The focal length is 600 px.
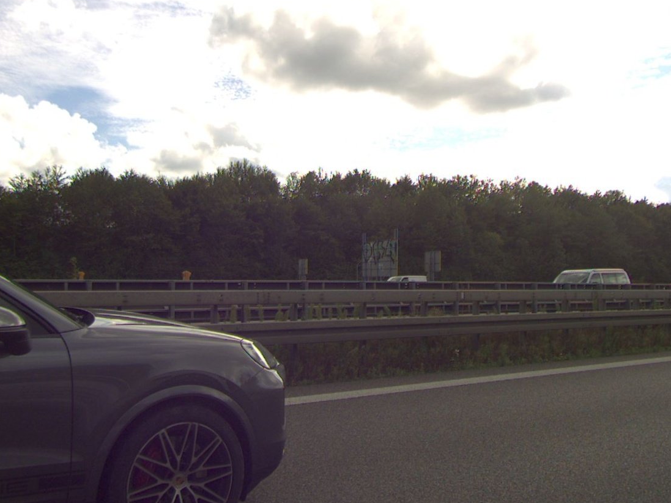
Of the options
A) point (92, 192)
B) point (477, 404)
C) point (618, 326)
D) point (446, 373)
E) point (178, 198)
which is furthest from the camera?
point (178, 198)

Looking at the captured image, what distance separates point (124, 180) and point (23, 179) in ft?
40.1

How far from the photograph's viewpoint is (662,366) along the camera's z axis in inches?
405

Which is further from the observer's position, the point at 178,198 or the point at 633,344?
the point at 178,198

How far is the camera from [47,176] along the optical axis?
218 feet

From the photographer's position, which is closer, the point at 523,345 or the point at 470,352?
the point at 470,352

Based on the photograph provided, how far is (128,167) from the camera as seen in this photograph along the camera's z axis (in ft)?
233

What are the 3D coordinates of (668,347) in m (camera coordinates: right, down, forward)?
(6.44, 1.82, 12.89)

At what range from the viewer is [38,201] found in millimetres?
64423

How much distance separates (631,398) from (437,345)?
327 cm

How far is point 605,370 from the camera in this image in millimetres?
9685

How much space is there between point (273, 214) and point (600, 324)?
67.3 m

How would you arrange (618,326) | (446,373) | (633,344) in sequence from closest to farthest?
(446,373) → (633,344) → (618,326)

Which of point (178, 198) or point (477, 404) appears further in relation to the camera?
point (178, 198)

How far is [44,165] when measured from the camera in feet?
221

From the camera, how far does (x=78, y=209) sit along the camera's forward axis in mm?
65051

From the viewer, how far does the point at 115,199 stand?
66850 millimetres

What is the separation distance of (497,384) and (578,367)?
2.45m

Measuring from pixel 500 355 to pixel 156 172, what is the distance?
71.6 m

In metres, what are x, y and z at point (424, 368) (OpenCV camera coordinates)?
(1.27, 1.66, 9.12)

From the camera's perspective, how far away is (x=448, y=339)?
36.3 ft

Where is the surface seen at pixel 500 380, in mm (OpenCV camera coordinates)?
(2185, 1686, 8563)

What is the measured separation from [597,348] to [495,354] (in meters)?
3.01
